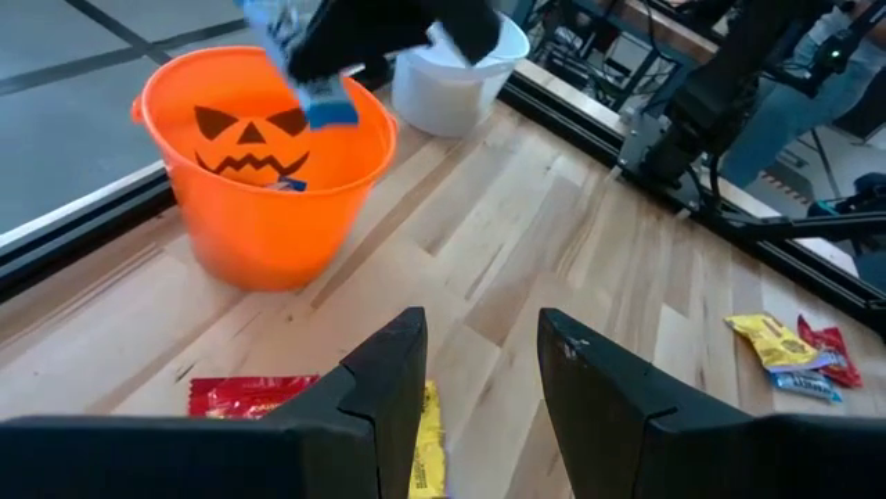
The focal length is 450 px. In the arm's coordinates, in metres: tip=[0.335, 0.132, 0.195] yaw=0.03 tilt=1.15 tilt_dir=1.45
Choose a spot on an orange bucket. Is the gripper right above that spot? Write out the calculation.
Orange bucket: at (216, 110)
Going straight down, the gripper lands: below the picture
Gap right in the picture ≈ -0.144 m
Gap up in the picture ≈ 0.232 m
Picture right, in the arm's axes = (cos(yaw), sin(yaw)) = (cos(0.03), sin(0.03)) = (1.000, 0.030)
Picture up, in the arm's axes = (-sin(yaw), cos(yaw)) = (-0.030, 1.000)
Move = gap right · picture right + gap up · picture up = -0.144 · (1.000, 0.030) + 0.232 · (-0.030, 1.000) = (-0.151, 0.228) m
Target = tip + move = (0.335, 0.132) + (-0.151, 0.228) = (0.184, 0.360) m
Distance to move = √((-0.151)² + 0.228²) = 0.273 m
Lined up (within 0.02 m)? 0.273 ≥ 0.02, so no
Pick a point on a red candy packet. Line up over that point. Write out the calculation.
Red candy packet: at (226, 397)
Going straight down, the gripper lands: below the picture
Gap right in the picture ≈ -0.082 m
Gap up in the picture ≈ 0.061 m
Picture right, in the arm's axes = (cos(yaw), sin(yaw)) = (cos(0.03), sin(0.03)) = (1.000, 0.030)
Picture up, in the arm's axes = (-sin(yaw), cos(yaw)) = (-0.030, 1.000)
Move = gap right · picture right + gap up · picture up = -0.082 · (1.000, 0.030) + 0.061 · (-0.030, 1.000) = (-0.084, 0.059) m
Target = tip + move = (0.335, 0.132) + (-0.084, 0.059) = (0.251, 0.191) m
Distance to move = √((-0.084)² + 0.059²) = 0.103 m
Lined up before moving (within 0.02 m)? 0.103 ≥ 0.02, so no
